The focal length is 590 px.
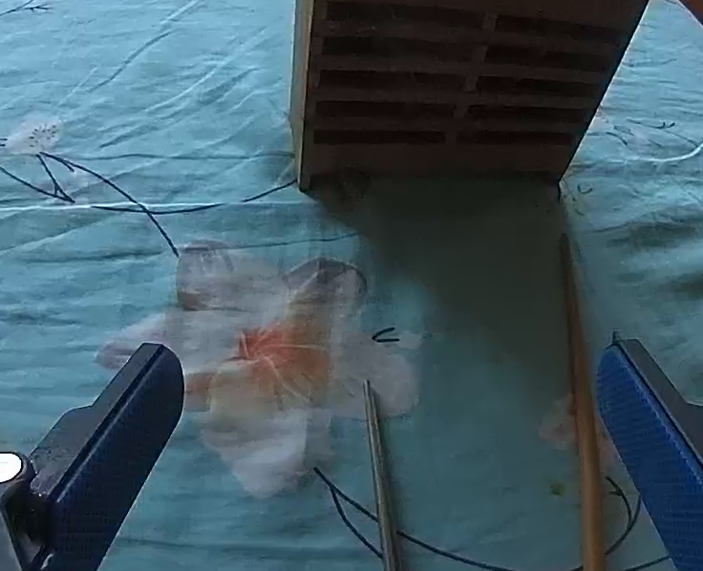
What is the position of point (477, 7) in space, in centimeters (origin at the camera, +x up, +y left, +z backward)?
(10.5, -4.8, -20.2)

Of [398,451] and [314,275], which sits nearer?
[398,451]

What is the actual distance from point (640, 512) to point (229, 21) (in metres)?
0.35

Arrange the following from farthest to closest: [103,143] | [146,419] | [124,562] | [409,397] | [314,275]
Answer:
[103,143], [314,275], [409,397], [124,562], [146,419]

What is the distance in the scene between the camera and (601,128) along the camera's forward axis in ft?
1.08

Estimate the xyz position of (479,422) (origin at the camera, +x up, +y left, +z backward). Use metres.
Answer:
(-0.051, -0.046, -0.210)

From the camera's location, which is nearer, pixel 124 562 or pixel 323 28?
pixel 124 562

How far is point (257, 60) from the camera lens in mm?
321

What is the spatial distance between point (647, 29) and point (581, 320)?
0.34 meters

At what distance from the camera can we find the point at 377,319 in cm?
23.1

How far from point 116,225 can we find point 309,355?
0.10m

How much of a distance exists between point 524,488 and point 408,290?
92mm

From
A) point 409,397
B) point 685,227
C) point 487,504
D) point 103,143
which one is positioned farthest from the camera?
point 685,227

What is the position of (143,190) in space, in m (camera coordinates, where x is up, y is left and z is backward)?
(0.040, 0.094, -0.251)

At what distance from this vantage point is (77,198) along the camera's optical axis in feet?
0.80

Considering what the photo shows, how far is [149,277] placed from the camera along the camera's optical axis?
0.23 meters

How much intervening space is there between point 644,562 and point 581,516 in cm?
3.2

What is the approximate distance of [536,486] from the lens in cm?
19.7

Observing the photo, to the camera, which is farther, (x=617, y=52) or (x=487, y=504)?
(x=617, y=52)

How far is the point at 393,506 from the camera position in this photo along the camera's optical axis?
18.8cm

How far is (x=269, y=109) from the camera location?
0.968 ft

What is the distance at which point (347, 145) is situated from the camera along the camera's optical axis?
0.828 feet

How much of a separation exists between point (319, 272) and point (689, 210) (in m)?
0.21
